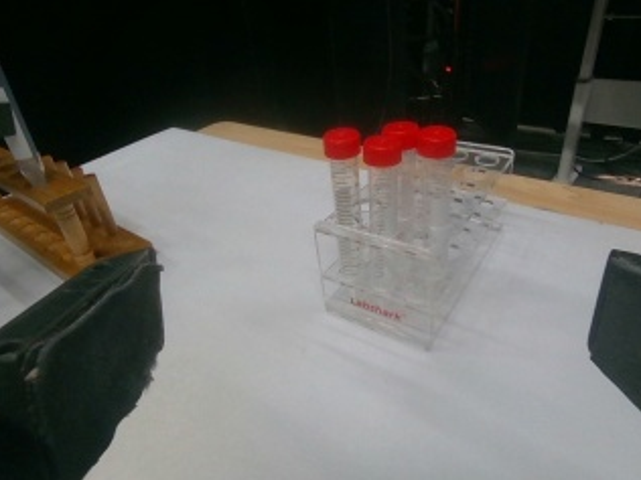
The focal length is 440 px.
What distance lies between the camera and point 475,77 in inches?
75.79

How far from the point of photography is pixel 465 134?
82.34 inches

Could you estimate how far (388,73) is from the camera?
4.919 ft

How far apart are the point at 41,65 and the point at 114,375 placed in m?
1.242

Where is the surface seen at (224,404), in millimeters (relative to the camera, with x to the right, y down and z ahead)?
(-56, 96, 258)

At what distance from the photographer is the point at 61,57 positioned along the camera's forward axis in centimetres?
108.7

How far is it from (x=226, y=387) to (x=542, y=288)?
22.5cm

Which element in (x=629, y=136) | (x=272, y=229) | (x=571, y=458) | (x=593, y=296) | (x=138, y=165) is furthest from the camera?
(x=629, y=136)

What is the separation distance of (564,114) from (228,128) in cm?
182.0

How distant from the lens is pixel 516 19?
4.767 feet

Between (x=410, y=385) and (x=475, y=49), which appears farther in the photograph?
(x=475, y=49)

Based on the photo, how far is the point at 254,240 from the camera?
1.322ft

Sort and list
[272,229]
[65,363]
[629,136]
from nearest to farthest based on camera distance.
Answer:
[65,363], [272,229], [629,136]

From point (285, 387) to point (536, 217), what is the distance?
0.265 metres

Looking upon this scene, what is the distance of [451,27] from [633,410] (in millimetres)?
2004

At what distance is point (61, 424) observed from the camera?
6.1cm

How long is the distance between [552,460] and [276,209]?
314mm

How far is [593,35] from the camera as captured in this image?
1.330 meters

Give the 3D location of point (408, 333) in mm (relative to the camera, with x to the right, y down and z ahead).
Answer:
(55, 59, 276)

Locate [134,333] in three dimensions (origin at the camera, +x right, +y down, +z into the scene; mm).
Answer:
(-33, 17, 80)

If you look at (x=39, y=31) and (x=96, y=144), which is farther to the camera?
(x=96, y=144)

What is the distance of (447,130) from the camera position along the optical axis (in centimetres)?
23.7
